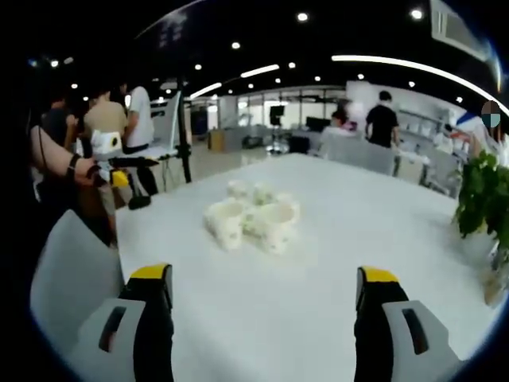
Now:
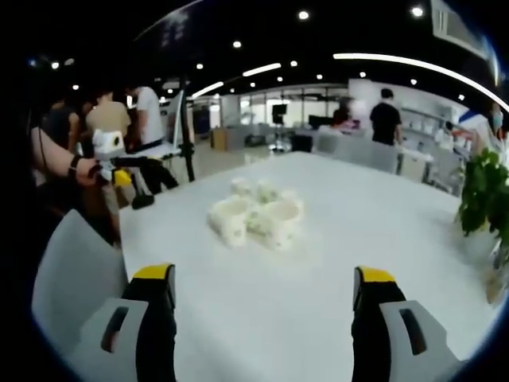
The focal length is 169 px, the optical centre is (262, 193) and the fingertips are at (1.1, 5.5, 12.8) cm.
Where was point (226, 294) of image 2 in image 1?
[221, 296]
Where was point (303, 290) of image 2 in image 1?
[298, 292]
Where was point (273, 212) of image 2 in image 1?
[269, 215]
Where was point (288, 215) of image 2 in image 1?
[283, 217]
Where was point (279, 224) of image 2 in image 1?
[274, 226]
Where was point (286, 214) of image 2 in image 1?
[282, 216]
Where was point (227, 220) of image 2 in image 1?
[222, 222]
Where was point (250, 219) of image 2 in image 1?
[245, 221]
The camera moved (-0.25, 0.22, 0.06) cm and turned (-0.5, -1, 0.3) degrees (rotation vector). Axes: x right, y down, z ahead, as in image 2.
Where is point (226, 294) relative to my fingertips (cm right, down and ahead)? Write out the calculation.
Same point in image 1: (221, 296)
Lens distortion: too large to triangulate
Depth ≈ 23.3 cm
Right of the camera ≈ -5.9 cm
Down from the camera ≈ 16.2 cm
From the fingertips = (right, down, depth) − fingertips = (-5.9, 16.2, 23.3) − (1.1, 5.5, 12.8) = (-7.0, 10.7, 10.5) cm
Is that point where the fingertips would close? no
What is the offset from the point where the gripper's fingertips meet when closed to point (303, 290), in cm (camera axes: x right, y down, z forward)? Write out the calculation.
Same point in image 1: (298, 292)
Lens distortion: too large to triangulate
Depth ≈ 23.8 cm
Right of the camera ≈ 6.6 cm
Down from the camera ≈ 15.8 cm
From the fingertips = (right, down, depth) − fingertips = (6.6, 15.8, 23.8) − (1.1, 5.5, 12.8) = (5.5, 10.3, 11.0) cm
Is that point where the fingertips would close? no
